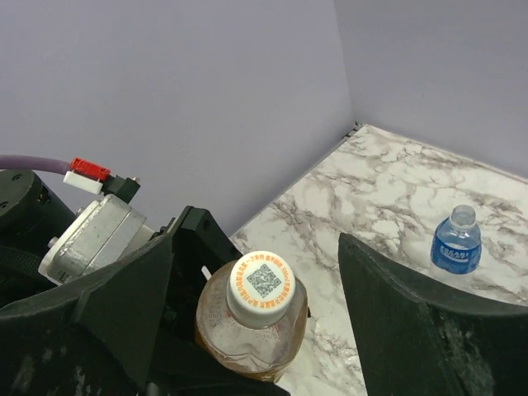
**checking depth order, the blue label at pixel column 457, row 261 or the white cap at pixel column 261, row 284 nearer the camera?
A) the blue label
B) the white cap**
B

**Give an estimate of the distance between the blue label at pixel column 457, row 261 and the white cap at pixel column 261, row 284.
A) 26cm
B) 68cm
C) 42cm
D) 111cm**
C

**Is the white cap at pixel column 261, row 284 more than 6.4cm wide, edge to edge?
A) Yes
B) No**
B

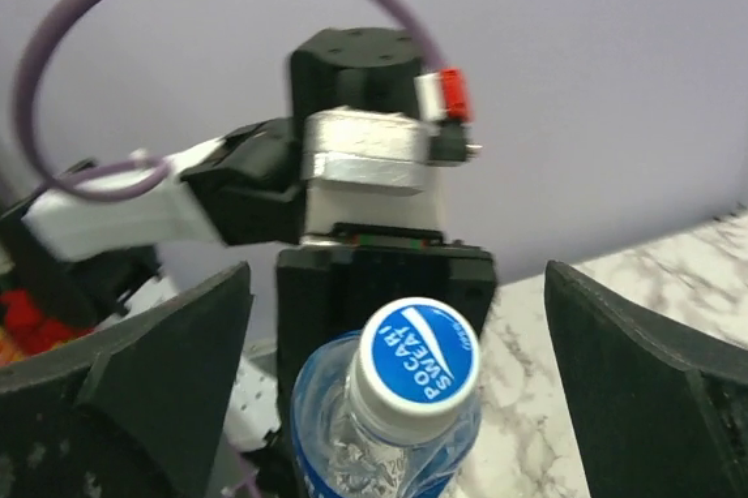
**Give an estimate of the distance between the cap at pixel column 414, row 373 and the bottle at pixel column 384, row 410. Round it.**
1cm

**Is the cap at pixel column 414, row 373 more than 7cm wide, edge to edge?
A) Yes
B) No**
B

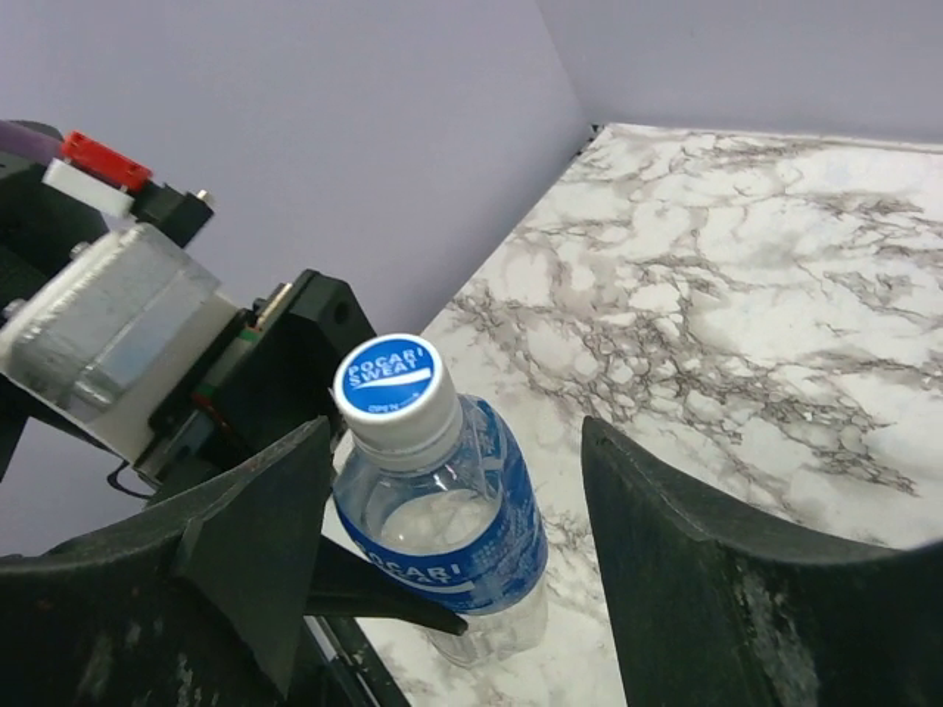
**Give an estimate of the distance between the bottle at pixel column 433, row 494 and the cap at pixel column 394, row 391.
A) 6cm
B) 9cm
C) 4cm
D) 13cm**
C

